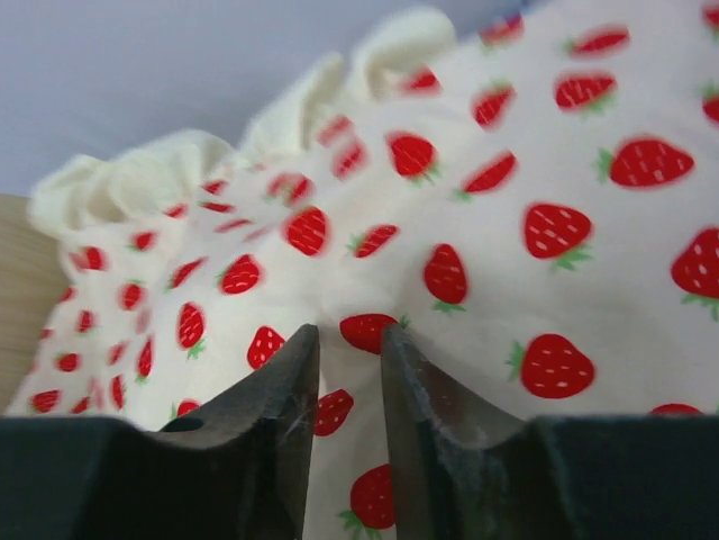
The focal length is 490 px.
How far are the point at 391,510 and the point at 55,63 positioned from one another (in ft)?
1.40

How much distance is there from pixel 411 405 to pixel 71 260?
1.036 feet

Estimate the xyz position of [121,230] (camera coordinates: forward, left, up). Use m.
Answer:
(0.301, 0.149, 0.025)

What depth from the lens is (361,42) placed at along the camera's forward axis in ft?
1.30

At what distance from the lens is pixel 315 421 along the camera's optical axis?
0.13 metres

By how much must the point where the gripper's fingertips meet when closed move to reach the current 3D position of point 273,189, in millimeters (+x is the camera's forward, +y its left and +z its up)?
(79, 37, 58)

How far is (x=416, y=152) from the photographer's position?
164 mm

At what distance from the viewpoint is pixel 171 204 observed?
31.4 cm

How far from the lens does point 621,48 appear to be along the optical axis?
0.466 ft

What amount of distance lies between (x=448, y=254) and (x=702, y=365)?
2.28 inches

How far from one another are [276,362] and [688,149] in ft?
0.36

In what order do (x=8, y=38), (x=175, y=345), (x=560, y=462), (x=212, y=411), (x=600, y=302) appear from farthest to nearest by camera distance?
(x=8, y=38) > (x=175, y=345) > (x=600, y=302) > (x=212, y=411) > (x=560, y=462)

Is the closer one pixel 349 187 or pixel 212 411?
pixel 212 411

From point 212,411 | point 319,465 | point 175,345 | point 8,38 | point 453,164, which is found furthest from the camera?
point 8,38

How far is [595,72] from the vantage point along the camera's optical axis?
0.459 feet

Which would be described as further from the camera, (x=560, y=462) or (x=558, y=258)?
(x=558, y=258)

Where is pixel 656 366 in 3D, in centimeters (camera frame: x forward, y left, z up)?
(9.7, -5.9, -1.9)

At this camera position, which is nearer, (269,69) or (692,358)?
(692,358)

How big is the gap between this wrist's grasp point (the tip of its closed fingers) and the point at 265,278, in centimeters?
3.6

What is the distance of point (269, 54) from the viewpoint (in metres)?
0.40

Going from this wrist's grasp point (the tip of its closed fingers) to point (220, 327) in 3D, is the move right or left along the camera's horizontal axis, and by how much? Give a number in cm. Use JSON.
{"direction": "left", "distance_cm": 4.4}

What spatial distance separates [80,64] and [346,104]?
282 mm

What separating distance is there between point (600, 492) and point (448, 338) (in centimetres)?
8.8

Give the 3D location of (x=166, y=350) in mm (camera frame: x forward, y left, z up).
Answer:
(177, 71, -30)

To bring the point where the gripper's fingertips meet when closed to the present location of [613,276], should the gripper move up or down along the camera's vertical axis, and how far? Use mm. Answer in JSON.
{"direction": "up", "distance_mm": 19}

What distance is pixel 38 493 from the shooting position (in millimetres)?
30

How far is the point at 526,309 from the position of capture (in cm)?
11.1
